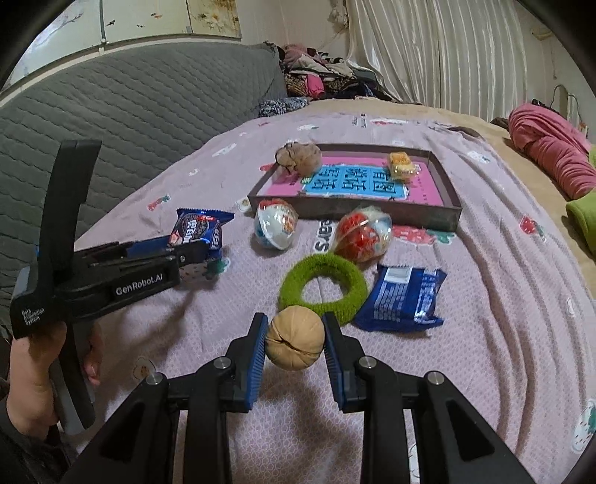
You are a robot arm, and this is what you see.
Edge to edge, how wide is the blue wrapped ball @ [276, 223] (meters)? The blue wrapped ball @ [276, 223]: about 0.049 meters.
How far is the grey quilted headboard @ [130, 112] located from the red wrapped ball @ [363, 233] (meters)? About 0.813 meters apart.
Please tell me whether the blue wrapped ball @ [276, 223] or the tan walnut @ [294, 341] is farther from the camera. The blue wrapped ball is the farther one.
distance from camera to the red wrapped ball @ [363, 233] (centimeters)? About 20.3 centimeters.
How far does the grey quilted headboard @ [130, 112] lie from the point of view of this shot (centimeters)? Looks like 48.3 centimeters.
